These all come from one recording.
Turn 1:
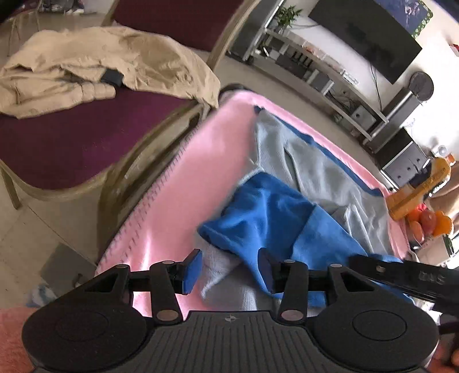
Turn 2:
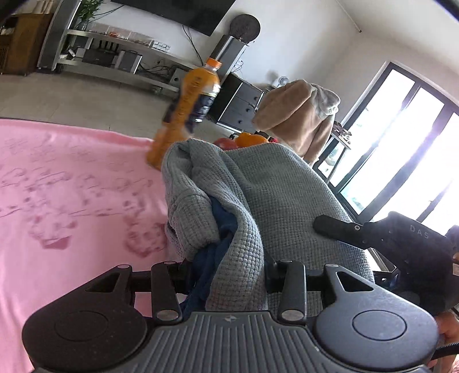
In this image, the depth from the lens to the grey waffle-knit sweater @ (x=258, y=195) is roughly 16.5 cm.
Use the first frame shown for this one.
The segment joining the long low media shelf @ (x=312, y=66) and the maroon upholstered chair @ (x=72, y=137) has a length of 238.6 cm.
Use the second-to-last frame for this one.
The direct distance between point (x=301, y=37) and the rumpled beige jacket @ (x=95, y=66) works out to 231.3 cm.
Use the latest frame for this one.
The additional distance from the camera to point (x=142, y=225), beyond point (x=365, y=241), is 20.1 cm.
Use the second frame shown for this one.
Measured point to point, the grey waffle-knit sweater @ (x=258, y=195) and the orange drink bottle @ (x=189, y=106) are 34.8 cm apart.
